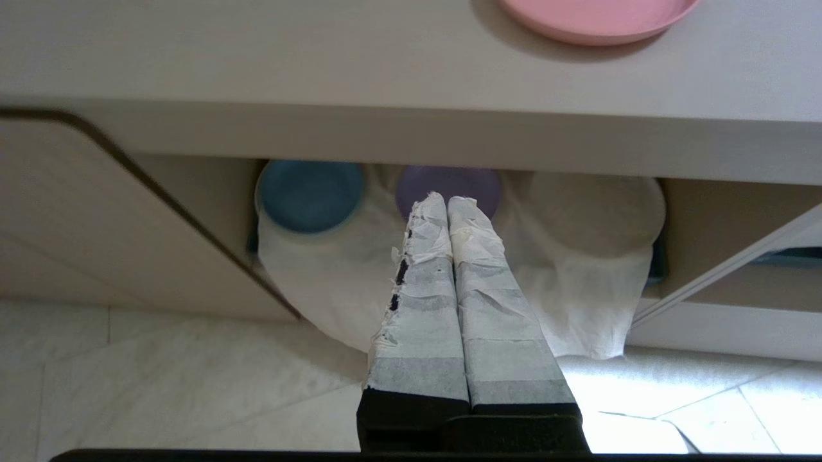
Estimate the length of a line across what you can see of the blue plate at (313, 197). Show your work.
True size ~ 19.4 cm
Opposite edges: (259, 195), (360, 199)
Size in pixels = sqrt((360 - 259)**2 + (199 - 195)**2) = 101 px
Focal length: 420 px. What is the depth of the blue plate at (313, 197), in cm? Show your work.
Distance from the camera = focal length * true size / size in pixels = 420 * 19.4 / 101 = 80.7 cm
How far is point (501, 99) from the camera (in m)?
0.359
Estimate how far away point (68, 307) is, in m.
1.287
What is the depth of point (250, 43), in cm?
40.7
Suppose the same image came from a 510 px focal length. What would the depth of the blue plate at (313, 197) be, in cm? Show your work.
Distance from the camera = focal length * true size / size in pixels = 510 * 19.4 / 101 = 98.0 cm
